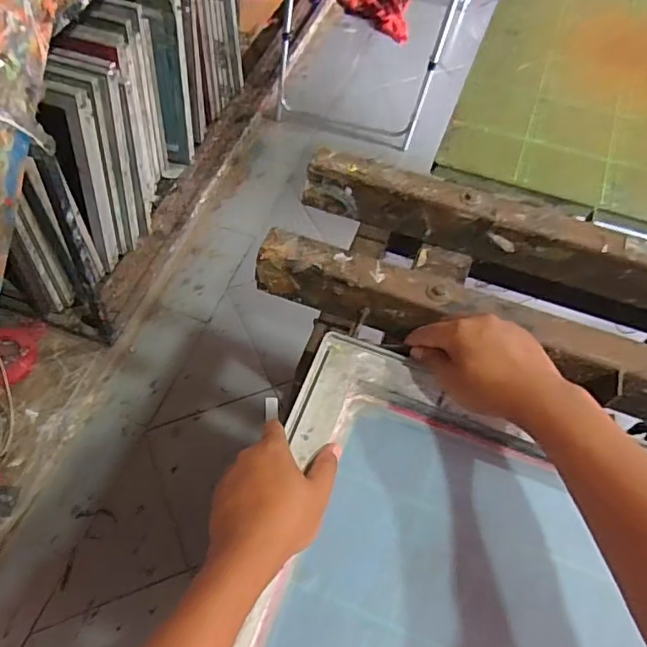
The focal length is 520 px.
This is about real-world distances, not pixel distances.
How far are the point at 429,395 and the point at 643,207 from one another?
0.404 metres

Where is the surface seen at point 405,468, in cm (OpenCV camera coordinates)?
(6.9, 13.0, 46.4)

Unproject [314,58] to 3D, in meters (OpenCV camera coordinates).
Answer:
(-0.070, -1.196, 2.596)

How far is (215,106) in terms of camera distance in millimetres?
1958

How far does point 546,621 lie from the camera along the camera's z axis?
410 millimetres

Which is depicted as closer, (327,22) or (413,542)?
(413,542)

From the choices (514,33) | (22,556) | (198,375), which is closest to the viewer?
(514,33)

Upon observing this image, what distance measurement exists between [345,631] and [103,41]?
1.397 meters

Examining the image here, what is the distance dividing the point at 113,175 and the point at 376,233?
98.2 centimetres

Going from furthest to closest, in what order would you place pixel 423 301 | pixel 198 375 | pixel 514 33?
pixel 198 375 > pixel 514 33 > pixel 423 301

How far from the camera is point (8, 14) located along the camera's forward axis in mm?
797

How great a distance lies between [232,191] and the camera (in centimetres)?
202.0

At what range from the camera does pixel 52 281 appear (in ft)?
4.422

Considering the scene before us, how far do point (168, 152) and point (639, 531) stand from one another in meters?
1.745

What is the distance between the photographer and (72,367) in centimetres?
138.3

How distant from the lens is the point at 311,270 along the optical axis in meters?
0.535

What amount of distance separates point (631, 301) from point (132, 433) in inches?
46.58

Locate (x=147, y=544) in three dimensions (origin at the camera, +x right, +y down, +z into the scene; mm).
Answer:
(-457, 577, 1246)

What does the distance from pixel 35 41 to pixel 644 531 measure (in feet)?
3.403

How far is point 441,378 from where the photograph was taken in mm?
473

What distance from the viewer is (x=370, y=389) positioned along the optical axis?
0.489 meters

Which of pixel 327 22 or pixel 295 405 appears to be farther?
pixel 327 22

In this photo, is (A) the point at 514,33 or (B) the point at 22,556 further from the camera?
(B) the point at 22,556
